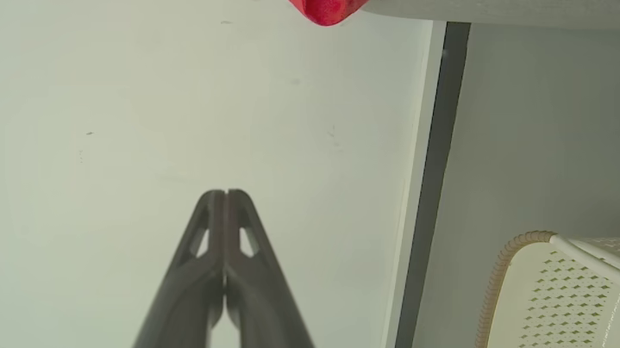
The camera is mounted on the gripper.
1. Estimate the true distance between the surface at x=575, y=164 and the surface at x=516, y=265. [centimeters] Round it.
17 cm
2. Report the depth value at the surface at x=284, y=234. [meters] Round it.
0.74 m
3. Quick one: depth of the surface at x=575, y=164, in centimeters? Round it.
55 cm
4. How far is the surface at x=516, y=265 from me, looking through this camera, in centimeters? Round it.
46 cm
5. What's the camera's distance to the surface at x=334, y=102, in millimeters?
671 mm
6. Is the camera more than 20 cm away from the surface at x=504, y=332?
yes
